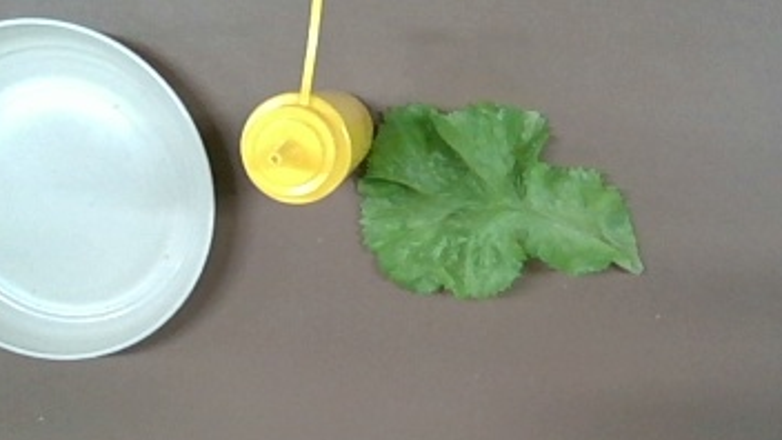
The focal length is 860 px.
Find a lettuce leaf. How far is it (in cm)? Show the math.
Location: (463, 203)
Opposite edges: (363, 201), (623, 201)
Apparent size = 623 − 363 = 260 px
Actual size ≈ 15.1 cm
Distance from the camera = focal length × actual size / apparent size = 860 × 15.1 / 260 = 49.9 cm
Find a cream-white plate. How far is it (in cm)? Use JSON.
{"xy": [47, 187], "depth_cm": 51.4}
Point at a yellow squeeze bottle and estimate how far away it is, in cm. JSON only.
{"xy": [305, 138], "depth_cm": 35.5}
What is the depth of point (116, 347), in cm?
51.6
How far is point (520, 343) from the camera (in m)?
0.525
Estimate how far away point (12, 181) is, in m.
0.514
